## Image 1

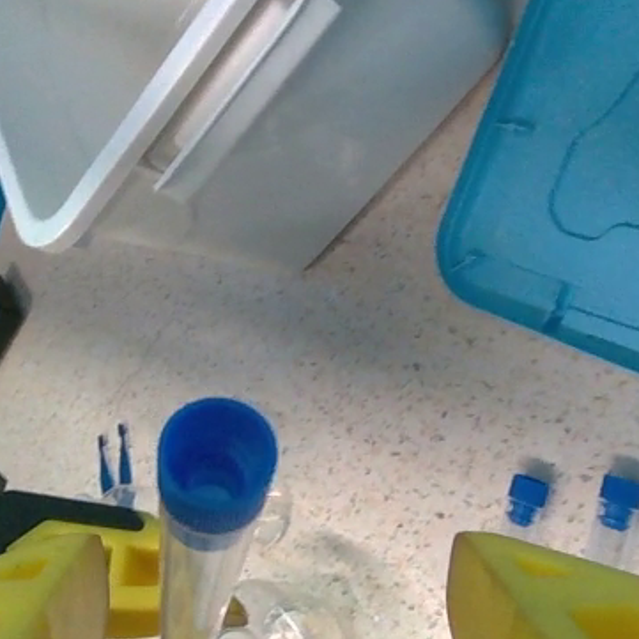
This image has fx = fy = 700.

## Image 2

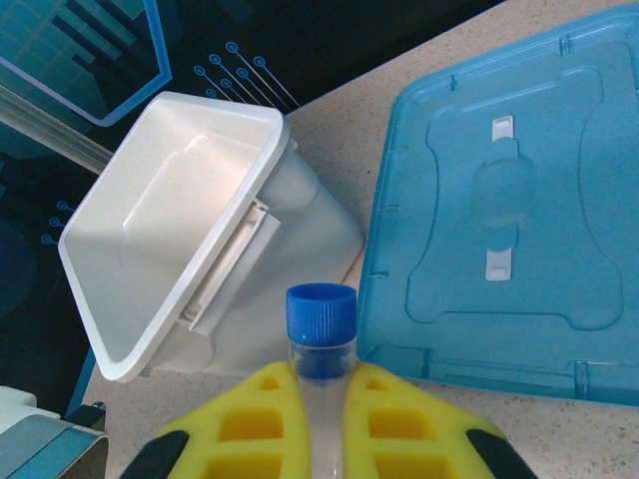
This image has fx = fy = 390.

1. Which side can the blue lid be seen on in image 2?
right
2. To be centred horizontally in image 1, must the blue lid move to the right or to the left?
left
